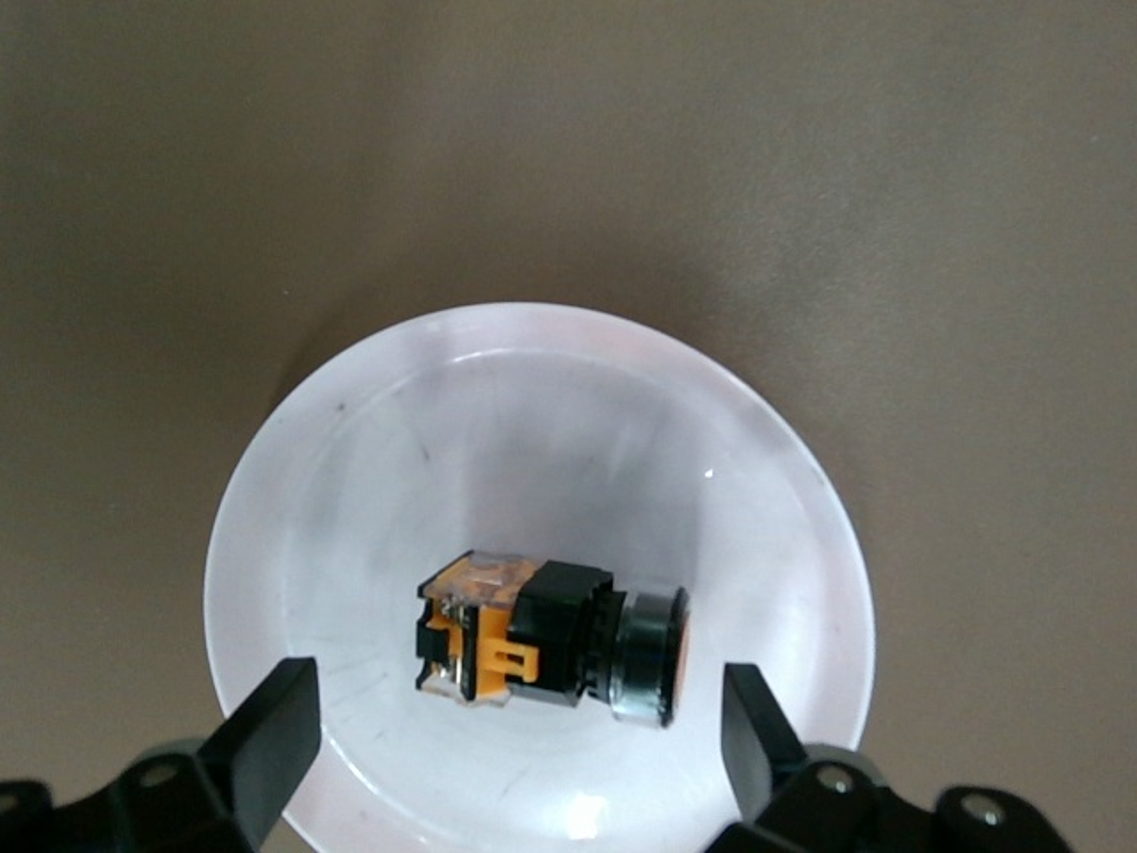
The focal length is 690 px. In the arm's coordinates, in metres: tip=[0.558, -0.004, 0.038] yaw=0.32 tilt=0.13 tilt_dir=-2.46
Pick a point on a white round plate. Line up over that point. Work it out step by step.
White round plate: pixel (539, 430)
Spot straight below the gripper: (529, 673)
Offset right in the image ≈ -0.002 m
Offset up in the image ≈ 0.054 m
Image right, in the arm's axes = (cos(yaw), sin(yaw)) = (cos(0.32), sin(0.32)) = (0.949, 0.315)
Image up, in the arm's axes = (-sin(yaw), cos(yaw)) = (-0.315, 0.949)
Move = offset right · image right + offset up · image up = -0.002 · (0.949, 0.315) + 0.054 · (-0.315, 0.949) = (-0.019, 0.051) m
Target = tip + move = (0.558, -0.004) + (-0.019, 0.051) = (0.539, 0.047) m
Length of the move = √((-0.019)² + 0.051²) = 0.054 m
Lined up already (within 0.02 m)? 0.054 ≥ 0.02, so no
